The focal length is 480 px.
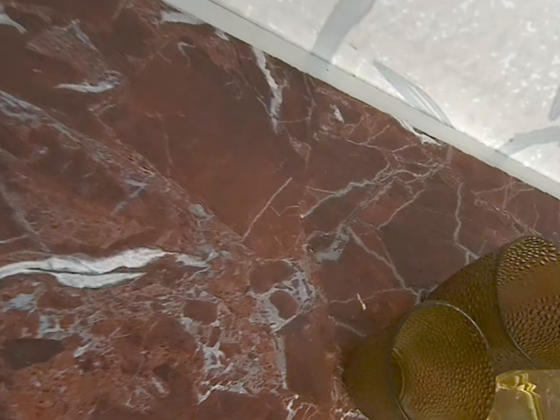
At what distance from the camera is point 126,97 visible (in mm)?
336

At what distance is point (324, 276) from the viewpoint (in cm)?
33.7

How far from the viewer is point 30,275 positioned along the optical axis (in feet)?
0.921

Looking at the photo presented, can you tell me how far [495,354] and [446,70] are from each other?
23.5 centimetres

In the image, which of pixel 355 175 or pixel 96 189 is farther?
pixel 355 175

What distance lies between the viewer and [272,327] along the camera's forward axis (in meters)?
0.313

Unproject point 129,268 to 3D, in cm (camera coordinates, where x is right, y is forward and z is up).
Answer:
(-8.7, 29.8, -3.4)

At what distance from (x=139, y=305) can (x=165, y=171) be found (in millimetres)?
83

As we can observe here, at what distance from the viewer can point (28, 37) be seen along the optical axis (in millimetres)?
329

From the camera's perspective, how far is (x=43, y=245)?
0.945ft

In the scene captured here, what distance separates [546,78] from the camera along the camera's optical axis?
38.6 cm

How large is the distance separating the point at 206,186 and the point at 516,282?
206 mm

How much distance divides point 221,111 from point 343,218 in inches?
4.42

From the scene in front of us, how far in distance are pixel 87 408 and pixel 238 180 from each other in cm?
15.9

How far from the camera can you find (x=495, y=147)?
0.463m

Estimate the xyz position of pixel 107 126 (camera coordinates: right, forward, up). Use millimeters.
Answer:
(-105, 325, 47)

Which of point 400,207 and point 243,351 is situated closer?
point 243,351

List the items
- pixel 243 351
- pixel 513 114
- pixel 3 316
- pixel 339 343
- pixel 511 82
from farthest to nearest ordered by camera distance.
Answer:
pixel 513 114, pixel 511 82, pixel 339 343, pixel 243 351, pixel 3 316

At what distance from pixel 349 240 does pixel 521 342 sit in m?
0.138

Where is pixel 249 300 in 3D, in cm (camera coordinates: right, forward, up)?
(-1.8, 31.4, -5.6)

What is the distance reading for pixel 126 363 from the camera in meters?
0.279

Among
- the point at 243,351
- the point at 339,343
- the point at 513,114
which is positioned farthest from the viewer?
the point at 513,114
